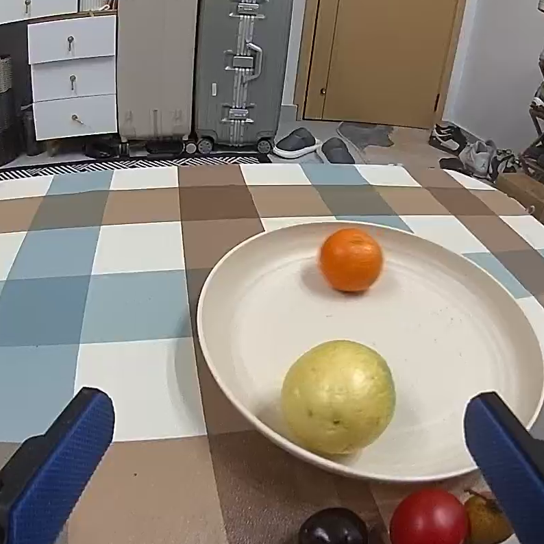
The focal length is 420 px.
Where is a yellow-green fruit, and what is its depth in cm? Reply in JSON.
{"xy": [340, 390], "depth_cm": 18.9}
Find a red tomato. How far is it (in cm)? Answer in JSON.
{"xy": [427, 529], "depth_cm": 15.6}
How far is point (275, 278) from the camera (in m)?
0.327
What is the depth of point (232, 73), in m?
1.654
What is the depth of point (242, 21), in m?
1.514
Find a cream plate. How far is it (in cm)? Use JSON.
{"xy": [454, 337], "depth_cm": 29.9}
